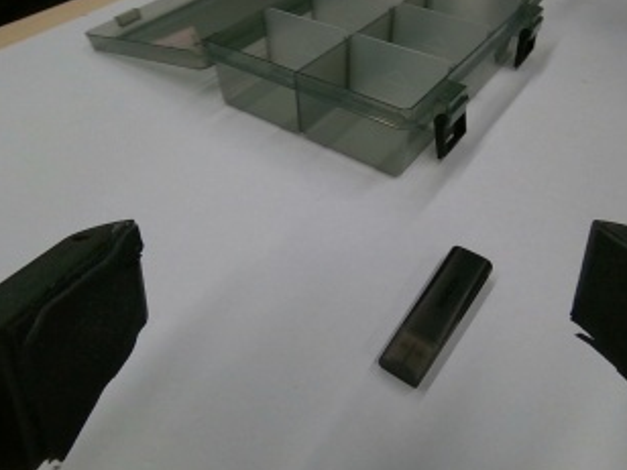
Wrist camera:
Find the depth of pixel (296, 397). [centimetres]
15.3 cm
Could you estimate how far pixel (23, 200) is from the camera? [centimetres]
22.2 cm
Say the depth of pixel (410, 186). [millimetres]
220 mm
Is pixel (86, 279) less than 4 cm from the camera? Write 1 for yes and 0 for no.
0
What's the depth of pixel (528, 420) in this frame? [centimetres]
14.4 cm
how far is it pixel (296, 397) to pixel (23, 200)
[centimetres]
17.1 cm
